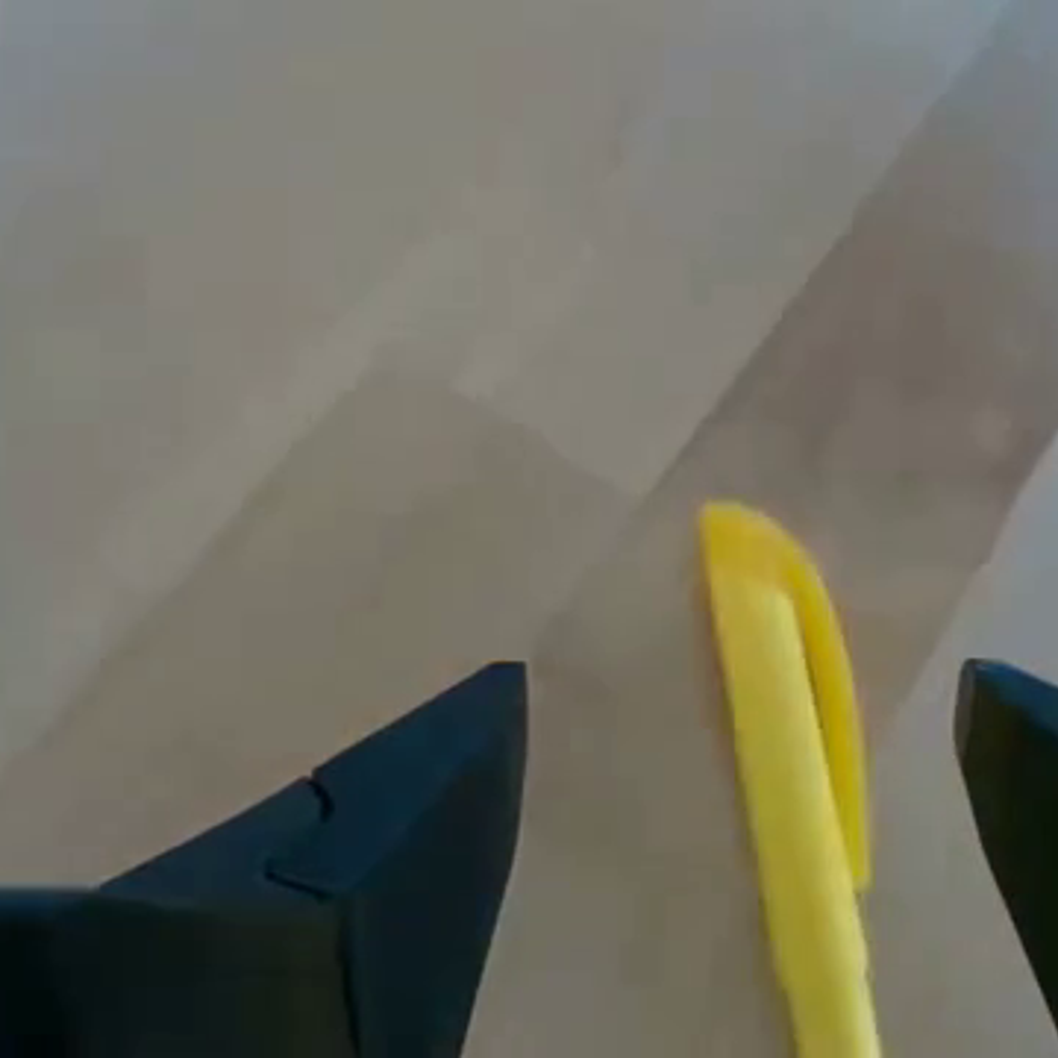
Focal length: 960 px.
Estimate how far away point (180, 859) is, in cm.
6.3
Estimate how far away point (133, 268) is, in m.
0.151
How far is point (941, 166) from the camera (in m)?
0.172
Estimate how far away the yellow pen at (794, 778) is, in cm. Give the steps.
Real size ≈ 1.9 cm
Edges: (737, 789), (865, 766)
Apparent size = sqrt((865 - 737)^2 + (789 - 766)^2) = 130 px
Distance = focal length * real size / apparent size = 960 * 1.9 / 130 = 14.0 cm
